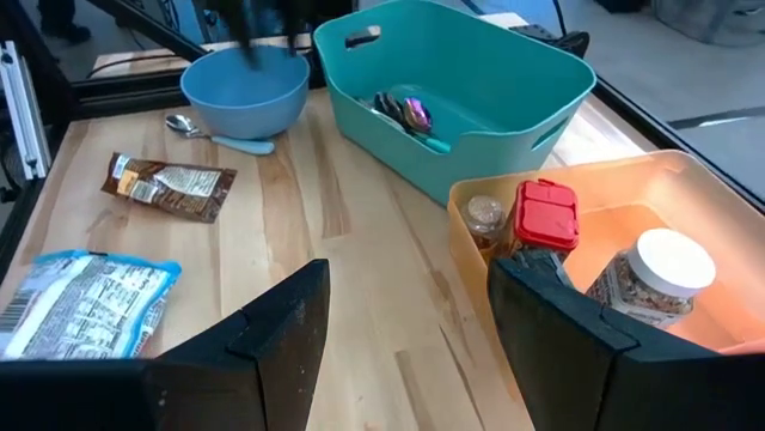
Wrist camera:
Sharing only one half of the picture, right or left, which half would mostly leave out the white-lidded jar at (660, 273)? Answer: left
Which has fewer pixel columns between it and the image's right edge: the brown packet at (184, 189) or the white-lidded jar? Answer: the white-lidded jar
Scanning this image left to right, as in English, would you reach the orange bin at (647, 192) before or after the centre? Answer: after
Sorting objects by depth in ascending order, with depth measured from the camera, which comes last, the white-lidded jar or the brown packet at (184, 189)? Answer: the brown packet
